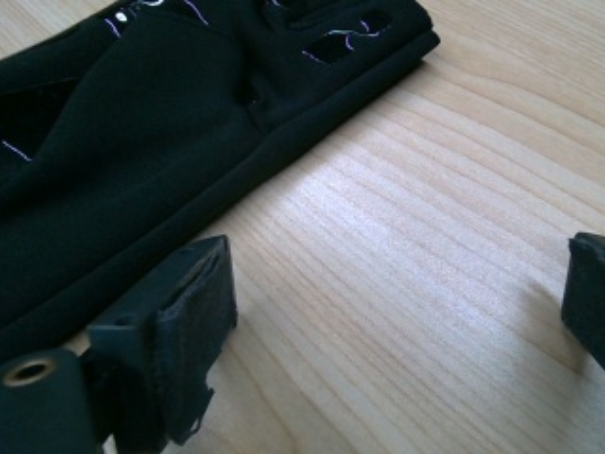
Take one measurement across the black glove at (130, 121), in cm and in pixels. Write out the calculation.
Actual size ≈ 7.2 cm
Edges: (62, 34), (209, 222)
Size in the image = √((209 - 62)² + (222 - 34)²) = 239 px
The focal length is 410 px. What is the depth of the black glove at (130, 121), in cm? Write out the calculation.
Depth = focal length · actual size / size in the image = 410 · 7.2 / 239 = 12.4 cm
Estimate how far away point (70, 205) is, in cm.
10.7
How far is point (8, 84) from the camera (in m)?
0.113
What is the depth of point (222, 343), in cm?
9.5
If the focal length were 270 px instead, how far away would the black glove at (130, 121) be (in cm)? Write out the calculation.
Depth = focal length · actual size / size in the image = 270 · 7.2 / 239 = 8.1 cm
